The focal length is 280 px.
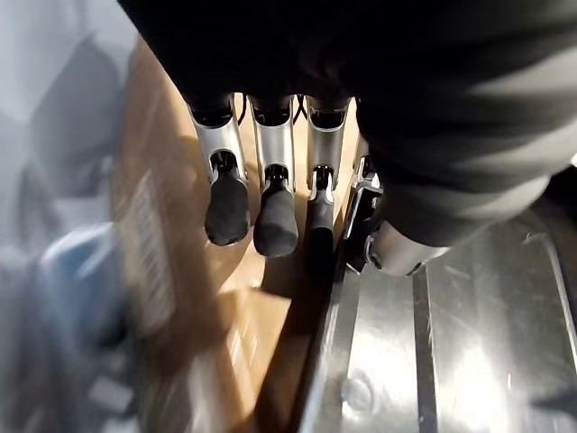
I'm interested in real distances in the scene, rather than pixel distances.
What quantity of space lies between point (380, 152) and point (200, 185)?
0.312 feet

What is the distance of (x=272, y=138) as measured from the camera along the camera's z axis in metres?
0.124

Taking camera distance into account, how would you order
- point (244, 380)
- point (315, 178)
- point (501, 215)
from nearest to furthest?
point (501, 215), point (244, 380), point (315, 178)

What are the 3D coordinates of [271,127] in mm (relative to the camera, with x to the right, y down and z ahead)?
(-10, -45, 120)

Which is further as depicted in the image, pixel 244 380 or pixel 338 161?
pixel 338 161

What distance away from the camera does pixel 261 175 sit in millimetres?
137

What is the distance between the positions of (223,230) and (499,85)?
8.9 centimetres

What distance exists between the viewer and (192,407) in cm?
10.6

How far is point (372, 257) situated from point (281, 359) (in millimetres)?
53

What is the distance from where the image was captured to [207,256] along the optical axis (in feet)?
0.400

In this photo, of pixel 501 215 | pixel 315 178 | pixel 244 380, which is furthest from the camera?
pixel 315 178

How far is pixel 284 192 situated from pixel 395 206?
6.3 centimetres

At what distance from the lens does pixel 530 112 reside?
1.77 inches

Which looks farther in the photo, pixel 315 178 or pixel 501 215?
pixel 315 178

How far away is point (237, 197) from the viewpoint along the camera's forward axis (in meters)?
0.117

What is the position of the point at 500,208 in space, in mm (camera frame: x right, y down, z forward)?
(46, -5, 64)

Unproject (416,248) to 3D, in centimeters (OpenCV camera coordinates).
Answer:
(3.7, 0.5, 8.5)

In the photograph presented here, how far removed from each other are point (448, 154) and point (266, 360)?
0.093 m

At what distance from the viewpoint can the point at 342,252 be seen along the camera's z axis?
0.135 metres

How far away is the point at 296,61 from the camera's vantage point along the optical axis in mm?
67

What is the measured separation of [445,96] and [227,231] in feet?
0.267

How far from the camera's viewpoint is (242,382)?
4.04 inches

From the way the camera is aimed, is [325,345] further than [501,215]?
Yes
